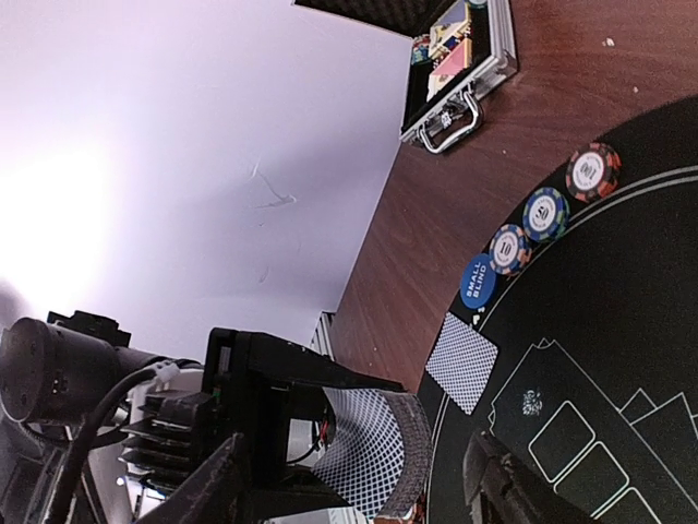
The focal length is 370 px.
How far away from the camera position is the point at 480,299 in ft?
0.97

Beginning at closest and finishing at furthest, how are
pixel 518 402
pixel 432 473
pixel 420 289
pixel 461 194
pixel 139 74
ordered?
pixel 518 402 < pixel 432 473 < pixel 461 194 < pixel 420 289 < pixel 139 74

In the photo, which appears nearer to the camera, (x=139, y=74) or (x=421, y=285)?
(x=421, y=285)

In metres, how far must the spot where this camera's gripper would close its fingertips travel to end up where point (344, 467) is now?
0.09

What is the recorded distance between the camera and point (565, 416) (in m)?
0.19

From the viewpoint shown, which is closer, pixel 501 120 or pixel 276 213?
pixel 501 120

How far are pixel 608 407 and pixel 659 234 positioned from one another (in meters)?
0.10

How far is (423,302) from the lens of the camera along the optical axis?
396 mm

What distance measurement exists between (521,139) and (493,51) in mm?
94

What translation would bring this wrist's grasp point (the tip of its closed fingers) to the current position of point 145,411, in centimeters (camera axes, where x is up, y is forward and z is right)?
(0.6, 0.7, -6.9)

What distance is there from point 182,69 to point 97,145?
206 millimetres

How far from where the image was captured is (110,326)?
22.9cm

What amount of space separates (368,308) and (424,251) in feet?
0.51

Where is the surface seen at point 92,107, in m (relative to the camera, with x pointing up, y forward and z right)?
(0.264, 0.495, -0.457)

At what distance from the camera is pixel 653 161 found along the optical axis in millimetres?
164

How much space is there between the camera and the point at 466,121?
0.39 metres

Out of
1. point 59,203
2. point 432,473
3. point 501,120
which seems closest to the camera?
point 432,473

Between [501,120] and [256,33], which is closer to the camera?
[501,120]

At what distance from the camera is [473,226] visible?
13.38 inches

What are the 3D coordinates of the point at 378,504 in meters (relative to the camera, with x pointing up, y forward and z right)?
(-0.101, 0.129, 0.010)

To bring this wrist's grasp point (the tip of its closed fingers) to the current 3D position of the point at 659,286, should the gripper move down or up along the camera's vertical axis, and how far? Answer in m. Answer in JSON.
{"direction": "up", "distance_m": 0.040}

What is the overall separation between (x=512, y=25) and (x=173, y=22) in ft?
1.67

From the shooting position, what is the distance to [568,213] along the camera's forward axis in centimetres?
22.4

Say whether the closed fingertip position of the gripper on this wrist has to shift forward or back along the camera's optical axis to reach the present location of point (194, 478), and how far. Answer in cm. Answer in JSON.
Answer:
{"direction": "back", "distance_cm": 2.5}

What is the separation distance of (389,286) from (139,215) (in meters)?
0.47

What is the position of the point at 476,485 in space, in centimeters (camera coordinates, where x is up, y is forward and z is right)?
(-6.1, 8.4, 3.3)

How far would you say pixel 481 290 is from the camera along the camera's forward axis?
0.30 meters
